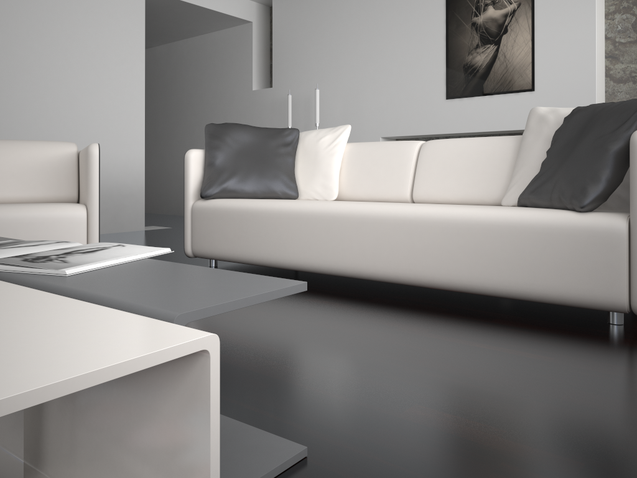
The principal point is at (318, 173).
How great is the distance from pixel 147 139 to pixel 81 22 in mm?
2992

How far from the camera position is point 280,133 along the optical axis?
322 centimetres

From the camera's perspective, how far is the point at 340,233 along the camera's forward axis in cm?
242

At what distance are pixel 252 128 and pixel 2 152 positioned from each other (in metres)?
1.31

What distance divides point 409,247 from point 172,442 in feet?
5.29

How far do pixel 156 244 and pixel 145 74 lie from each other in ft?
13.7

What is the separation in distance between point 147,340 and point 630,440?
3.12ft

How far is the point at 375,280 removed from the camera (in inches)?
92.2

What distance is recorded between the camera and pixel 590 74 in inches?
158

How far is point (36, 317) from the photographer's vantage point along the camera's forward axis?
743mm

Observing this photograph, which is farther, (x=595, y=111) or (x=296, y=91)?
(x=296, y=91)

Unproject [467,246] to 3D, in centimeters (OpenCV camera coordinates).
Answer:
(56, 28, 207)

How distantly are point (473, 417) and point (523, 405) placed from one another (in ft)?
0.46

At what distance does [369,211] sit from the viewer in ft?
7.68

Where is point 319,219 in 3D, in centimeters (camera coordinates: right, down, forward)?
(0, 21, 249)

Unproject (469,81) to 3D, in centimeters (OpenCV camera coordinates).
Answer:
(127, -77, 460)

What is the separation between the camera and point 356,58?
534 cm

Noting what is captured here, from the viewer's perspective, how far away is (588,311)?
205cm

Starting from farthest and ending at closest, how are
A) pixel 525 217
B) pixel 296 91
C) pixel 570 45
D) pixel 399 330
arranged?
1. pixel 296 91
2. pixel 570 45
3. pixel 525 217
4. pixel 399 330

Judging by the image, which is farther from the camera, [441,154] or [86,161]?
[441,154]

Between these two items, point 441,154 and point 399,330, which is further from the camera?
point 441,154

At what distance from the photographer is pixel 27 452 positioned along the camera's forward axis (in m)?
0.93

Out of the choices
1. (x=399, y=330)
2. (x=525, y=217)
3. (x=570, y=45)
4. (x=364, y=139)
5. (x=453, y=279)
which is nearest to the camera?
(x=399, y=330)
